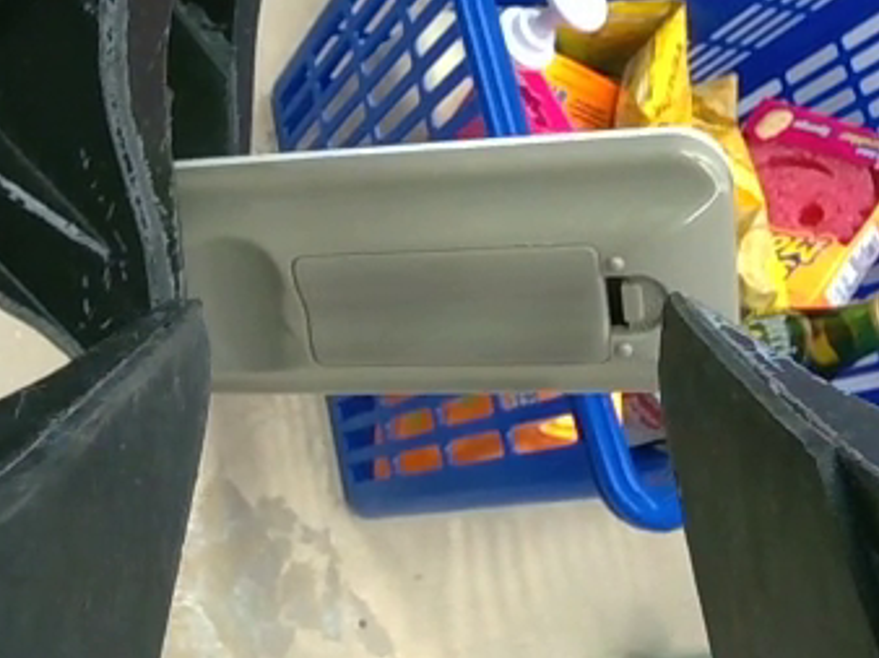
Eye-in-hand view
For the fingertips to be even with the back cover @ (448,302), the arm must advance 19 millimetres.
